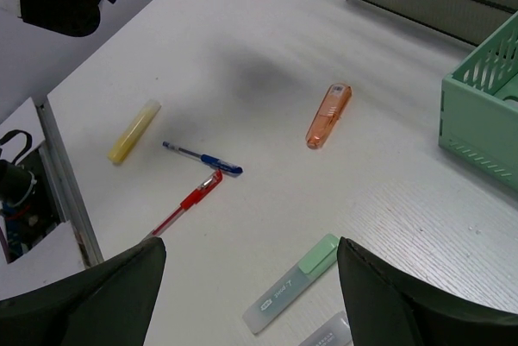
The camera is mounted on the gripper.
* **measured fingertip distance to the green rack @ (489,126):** 221 millimetres
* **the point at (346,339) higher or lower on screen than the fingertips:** Lower
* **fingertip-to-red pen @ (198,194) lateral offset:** Left by 77 millimetres
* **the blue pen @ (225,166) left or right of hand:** Left
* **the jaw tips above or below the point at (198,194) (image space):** Below
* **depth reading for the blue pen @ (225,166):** 417 millimetres
